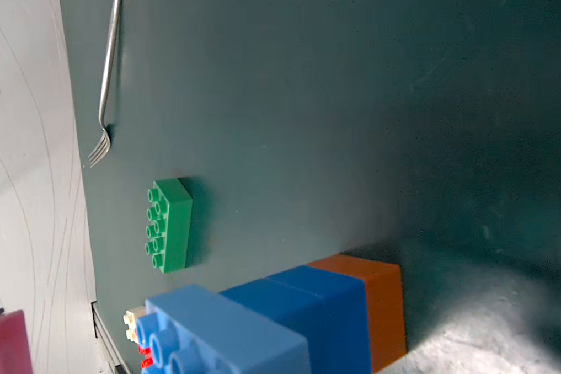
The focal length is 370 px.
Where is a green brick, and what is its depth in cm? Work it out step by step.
Pixel: (170, 197)
Edge pixels: (167, 272), (170, 179)
Span in the image = sqrt((170 - 167)**2 + (272 - 179)**2) = 93 px
Physical span ~ 6.9 cm
Distance from the camera = focal length * physical span / span in the image = 370 * 6.9 / 93 = 27.5 cm
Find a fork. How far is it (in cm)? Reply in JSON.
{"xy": [96, 158], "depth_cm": 54.5}
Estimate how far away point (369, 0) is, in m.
0.13
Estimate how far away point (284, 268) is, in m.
0.19
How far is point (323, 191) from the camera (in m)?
0.16
